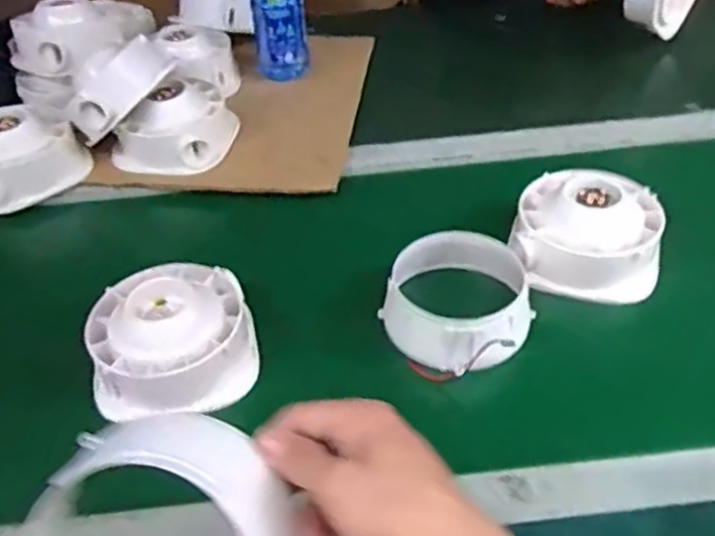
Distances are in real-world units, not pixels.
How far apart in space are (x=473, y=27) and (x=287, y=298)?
1.816 ft

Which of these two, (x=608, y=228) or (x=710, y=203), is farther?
(x=710, y=203)

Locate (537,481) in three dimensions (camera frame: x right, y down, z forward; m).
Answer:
(0.128, 0.153, 0.508)

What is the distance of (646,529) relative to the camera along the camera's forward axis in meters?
0.473

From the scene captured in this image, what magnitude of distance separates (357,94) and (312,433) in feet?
2.163

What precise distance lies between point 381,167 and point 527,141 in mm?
185

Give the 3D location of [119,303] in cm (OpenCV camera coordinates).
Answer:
(-20.2, 3.0, 59.5)

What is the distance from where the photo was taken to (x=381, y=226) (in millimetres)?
753

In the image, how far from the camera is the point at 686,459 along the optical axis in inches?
20.17

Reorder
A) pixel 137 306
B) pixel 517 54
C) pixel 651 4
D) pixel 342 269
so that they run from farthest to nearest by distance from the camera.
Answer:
pixel 517 54, pixel 651 4, pixel 342 269, pixel 137 306

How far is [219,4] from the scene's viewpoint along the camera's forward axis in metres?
0.940

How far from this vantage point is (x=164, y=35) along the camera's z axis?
900 mm

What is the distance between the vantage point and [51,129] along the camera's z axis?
798 mm

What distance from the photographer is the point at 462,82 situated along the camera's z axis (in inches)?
43.27

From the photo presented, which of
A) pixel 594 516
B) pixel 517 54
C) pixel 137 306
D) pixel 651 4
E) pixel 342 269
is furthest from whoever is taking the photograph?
pixel 517 54

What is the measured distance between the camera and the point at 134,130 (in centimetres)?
79.3

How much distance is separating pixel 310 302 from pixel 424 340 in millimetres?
201

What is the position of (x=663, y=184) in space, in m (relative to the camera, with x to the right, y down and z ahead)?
(0.492, -0.134, 1.148)

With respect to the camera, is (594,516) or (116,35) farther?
(116,35)

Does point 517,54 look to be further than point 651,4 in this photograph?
Yes

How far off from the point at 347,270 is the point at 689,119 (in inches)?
17.61

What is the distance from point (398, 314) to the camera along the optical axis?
61.2 centimetres

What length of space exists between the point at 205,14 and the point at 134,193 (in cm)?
27.3
